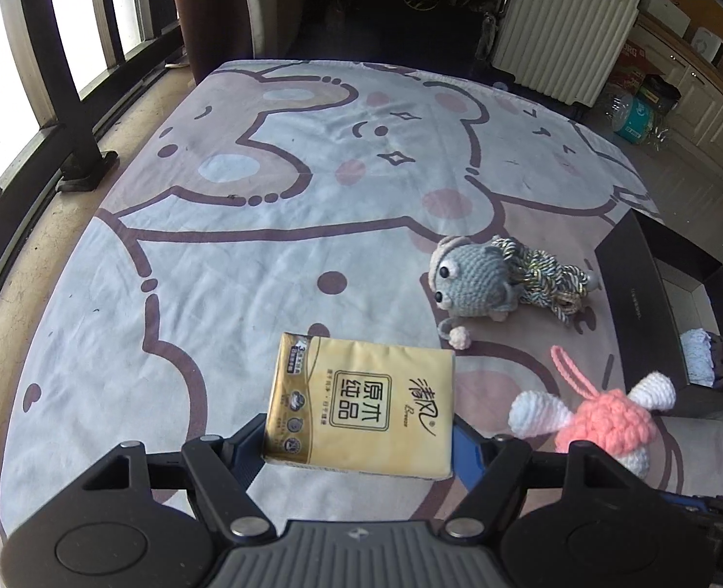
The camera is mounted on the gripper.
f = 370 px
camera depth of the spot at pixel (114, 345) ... 22 cm
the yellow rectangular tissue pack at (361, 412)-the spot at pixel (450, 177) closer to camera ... The yellow rectangular tissue pack at (361, 412)
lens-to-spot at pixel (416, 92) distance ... 45 cm
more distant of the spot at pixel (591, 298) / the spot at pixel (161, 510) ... The spot at pixel (591, 298)
